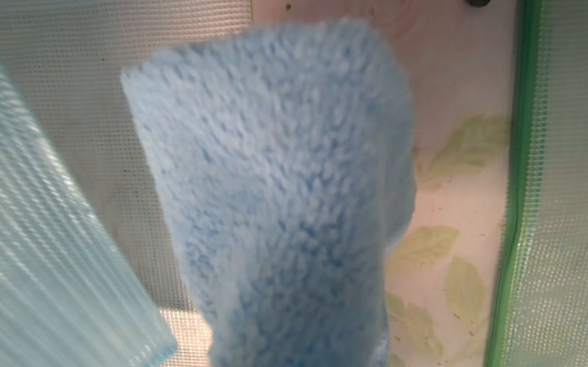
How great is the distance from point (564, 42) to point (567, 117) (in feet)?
0.129

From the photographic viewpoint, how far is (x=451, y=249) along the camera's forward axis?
16.7 centimetres

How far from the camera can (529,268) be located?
0.529 ft

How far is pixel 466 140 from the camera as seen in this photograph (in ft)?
0.520

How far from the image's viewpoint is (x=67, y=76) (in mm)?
186

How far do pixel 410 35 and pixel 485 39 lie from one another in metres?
0.043

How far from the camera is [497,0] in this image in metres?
0.148

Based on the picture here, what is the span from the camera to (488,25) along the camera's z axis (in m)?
0.150

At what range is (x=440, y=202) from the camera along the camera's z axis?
0.165 m

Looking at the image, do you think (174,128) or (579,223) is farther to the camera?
(579,223)

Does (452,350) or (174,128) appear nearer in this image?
(174,128)

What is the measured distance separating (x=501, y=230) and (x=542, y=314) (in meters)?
0.064

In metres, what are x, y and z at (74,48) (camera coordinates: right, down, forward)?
(-0.144, -0.082, 0.183)

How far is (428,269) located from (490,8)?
15.1 cm

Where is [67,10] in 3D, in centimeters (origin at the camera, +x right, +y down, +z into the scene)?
(-14.5, -10.3, 18.0)

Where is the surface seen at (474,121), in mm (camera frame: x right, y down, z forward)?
(111, -35, 157)

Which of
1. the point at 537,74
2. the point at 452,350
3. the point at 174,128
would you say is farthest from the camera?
the point at 452,350

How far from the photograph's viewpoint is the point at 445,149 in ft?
0.528

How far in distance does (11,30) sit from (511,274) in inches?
14.42

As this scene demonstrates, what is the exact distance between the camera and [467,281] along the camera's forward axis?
168 mm

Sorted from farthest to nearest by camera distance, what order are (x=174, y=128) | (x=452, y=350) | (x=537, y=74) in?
(x=452, y=350)
(x=537, y=74)
(x=174, y=128)

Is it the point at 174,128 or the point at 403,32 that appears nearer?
the point at 174,128

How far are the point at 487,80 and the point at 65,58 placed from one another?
0.886ft
